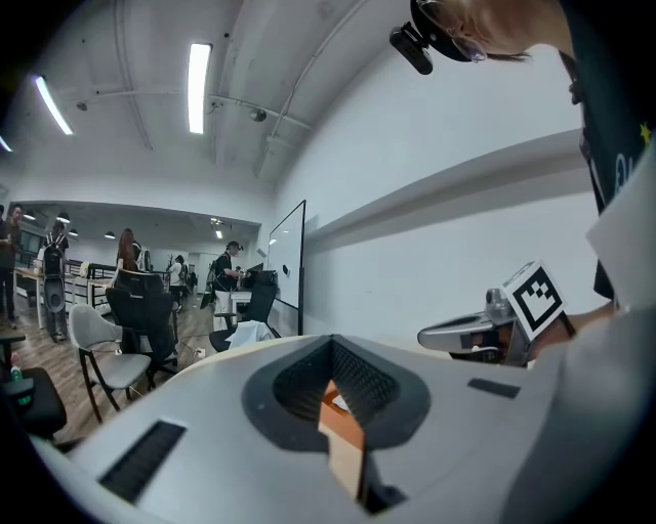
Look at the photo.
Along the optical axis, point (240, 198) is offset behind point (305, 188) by 1.0 m.
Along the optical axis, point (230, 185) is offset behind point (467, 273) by 2.0 m.
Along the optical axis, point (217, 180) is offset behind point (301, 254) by 1.2 m.
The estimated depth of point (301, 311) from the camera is 1.1 m.
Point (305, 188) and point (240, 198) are 1.8 m apart.
